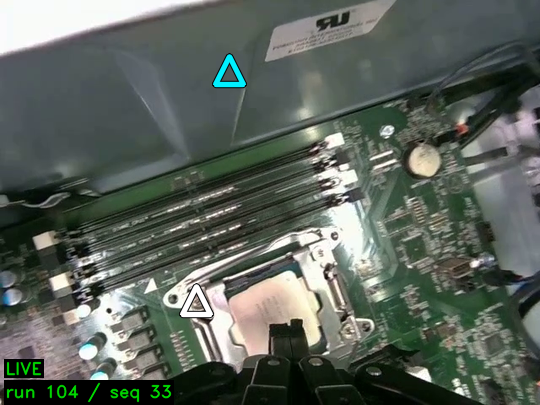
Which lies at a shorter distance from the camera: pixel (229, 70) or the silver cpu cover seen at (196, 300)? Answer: Pixel (229, 70).
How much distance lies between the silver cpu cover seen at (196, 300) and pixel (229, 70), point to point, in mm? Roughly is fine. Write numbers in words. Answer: One hundred twenty-six millimetres.
